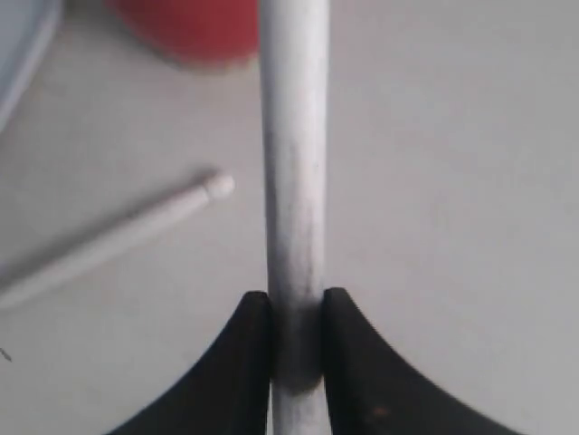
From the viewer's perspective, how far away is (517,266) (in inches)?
10.07

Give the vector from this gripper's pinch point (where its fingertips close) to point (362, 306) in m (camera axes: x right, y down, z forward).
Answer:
(0.041, 0.028, 0.137)

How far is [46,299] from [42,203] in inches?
2.32

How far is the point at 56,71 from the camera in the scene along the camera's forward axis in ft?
0.97

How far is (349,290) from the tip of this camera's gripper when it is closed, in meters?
0.14

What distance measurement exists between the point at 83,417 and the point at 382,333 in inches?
6.89

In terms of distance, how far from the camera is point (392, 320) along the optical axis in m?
0.25

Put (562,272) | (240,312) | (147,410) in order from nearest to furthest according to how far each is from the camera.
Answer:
(147,410), (240,312), (562,272)

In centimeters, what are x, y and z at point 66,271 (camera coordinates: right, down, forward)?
(-13.4, 4.3, 27.2)

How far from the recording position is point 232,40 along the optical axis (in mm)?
236

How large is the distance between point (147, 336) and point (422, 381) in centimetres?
21.9

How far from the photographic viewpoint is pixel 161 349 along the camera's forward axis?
0.851 feet

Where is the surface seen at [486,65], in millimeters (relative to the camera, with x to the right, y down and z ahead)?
(122, -82, 277)

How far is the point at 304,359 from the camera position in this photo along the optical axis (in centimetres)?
10.5

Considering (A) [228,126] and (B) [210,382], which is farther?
(A) [228,126]

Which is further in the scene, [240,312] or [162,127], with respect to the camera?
[162,127]

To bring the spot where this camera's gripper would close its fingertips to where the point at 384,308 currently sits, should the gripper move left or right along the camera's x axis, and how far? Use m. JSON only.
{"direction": "right", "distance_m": 0.054}

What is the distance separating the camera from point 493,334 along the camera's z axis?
250 millimetres

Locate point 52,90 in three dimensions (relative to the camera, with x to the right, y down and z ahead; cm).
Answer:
(-15.3, -7.1, 29.3)

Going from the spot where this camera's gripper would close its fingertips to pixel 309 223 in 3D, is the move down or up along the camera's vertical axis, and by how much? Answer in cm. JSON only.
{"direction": "up", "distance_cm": 2.9}

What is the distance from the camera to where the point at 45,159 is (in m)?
0.29

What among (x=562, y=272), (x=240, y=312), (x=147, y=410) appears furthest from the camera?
(x=562, y=272)

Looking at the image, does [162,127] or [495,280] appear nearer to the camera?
[495,280]

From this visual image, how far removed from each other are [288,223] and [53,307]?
22.9 cm

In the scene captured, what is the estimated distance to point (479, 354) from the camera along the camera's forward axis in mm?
248

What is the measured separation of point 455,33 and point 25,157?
282mm

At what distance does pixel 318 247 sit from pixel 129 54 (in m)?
0.25
